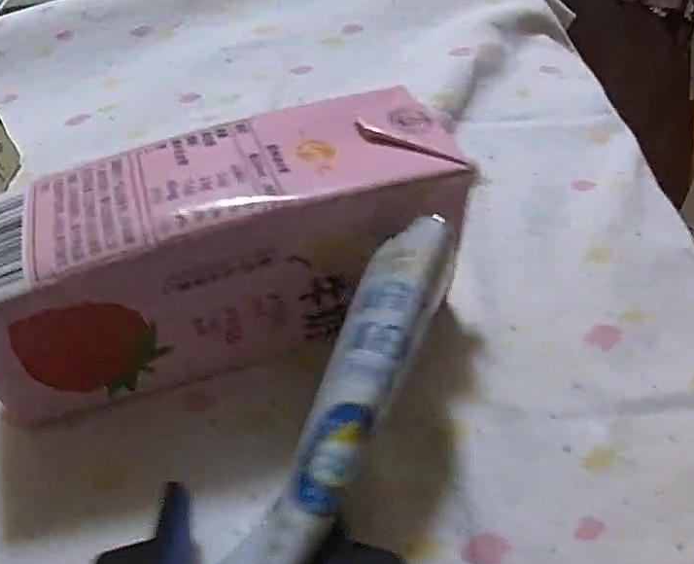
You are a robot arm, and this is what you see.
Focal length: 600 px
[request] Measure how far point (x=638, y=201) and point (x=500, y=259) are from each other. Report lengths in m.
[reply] 0.070 m
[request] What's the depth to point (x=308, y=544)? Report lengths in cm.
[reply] 9.0 cm
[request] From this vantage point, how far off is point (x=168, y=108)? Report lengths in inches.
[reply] 9.3 in
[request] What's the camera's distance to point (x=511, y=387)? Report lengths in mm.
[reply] 151 mm
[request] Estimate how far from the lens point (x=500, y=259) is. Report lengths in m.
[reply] 0.181 m
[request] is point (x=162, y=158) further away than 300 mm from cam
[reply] No
